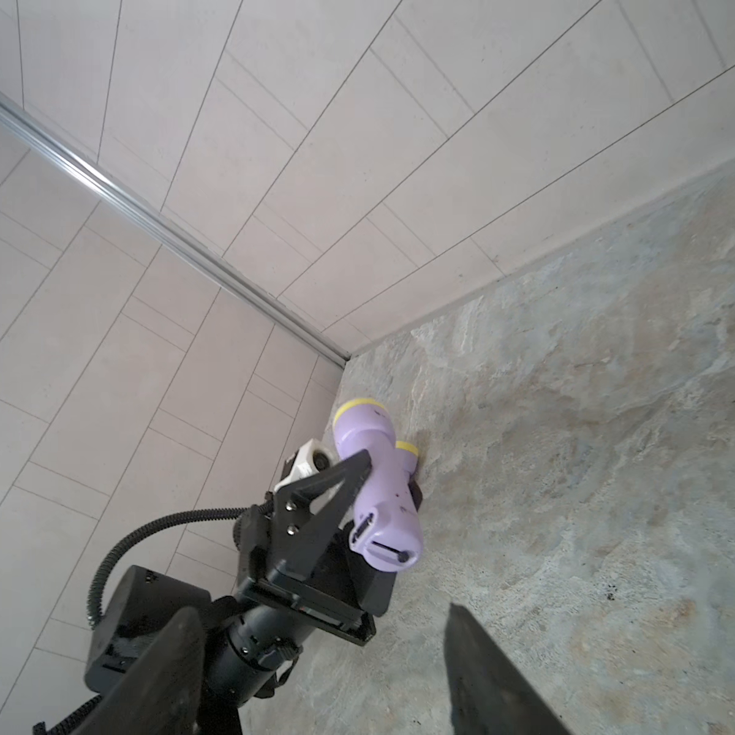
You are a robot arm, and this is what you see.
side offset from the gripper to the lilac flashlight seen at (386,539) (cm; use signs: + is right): 4
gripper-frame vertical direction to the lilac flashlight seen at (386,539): down
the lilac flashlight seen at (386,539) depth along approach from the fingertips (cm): 11
